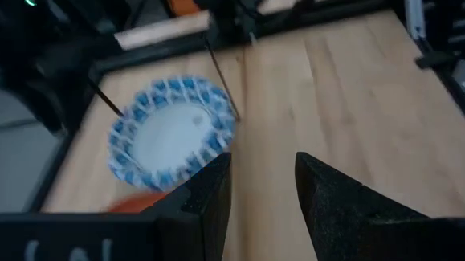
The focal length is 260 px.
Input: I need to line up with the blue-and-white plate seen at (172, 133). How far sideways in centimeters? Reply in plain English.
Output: With respect to the gripper tips, the lateral displacement of the blue-and-white plate is 12.6 cm left.
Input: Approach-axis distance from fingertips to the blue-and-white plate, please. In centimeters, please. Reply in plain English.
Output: The axial distance from the jaws to the blue-and-white plate is 28.6 cm.
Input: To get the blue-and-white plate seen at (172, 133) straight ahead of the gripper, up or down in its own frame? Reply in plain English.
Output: For pointing at the blue-and-white plate seen at (172, 133), the required vertical shift in the gripper frame is down.
